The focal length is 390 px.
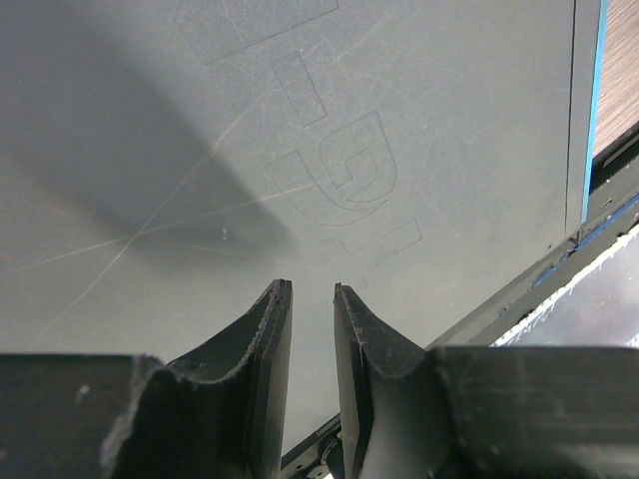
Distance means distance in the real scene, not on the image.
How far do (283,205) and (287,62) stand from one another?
0.054 m

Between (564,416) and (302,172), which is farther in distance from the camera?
(302,172)

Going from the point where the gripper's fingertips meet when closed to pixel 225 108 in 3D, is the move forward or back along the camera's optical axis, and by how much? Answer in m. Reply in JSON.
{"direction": "back", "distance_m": 0.021}

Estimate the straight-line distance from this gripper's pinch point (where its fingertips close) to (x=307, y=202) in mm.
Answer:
37

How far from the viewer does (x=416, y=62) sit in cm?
15.0

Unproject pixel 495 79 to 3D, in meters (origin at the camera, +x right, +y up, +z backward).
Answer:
(0.077, 0.072, -0.172)

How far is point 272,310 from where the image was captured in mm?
111

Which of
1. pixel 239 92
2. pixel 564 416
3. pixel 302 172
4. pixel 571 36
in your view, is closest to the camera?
pixel 564 416

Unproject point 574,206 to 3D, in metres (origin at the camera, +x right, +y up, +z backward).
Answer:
(0.169, 0.024, -0.259)

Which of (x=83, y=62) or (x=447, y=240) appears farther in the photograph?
(x=447, y=240)

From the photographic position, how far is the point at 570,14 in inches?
6.71

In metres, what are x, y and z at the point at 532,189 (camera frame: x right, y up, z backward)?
(0.124, 0.031, -0.228)

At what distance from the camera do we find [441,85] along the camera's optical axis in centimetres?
16.1

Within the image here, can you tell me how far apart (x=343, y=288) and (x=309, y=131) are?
6.0cm

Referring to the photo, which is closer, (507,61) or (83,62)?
(83,62)

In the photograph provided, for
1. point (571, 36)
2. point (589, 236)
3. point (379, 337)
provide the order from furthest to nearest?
1. point (589, 236)
2. point (571, 36)
3. point (379, 337)

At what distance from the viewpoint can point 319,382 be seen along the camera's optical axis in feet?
0.786

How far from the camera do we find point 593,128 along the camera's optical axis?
222 millimetres

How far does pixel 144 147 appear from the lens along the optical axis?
124mm

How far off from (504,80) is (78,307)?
0.199m

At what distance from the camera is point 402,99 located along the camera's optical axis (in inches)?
6.16

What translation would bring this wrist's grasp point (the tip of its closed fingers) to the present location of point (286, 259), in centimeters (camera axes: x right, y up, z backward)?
(-1.2, 1.0, -2.5)

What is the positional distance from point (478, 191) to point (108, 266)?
0.178m

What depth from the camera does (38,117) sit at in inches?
4.24

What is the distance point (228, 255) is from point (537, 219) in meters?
0.198

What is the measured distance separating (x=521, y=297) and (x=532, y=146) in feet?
0.745

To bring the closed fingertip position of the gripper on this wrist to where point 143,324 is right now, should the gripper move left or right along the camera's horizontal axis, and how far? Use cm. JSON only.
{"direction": "left", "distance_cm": 6.9}
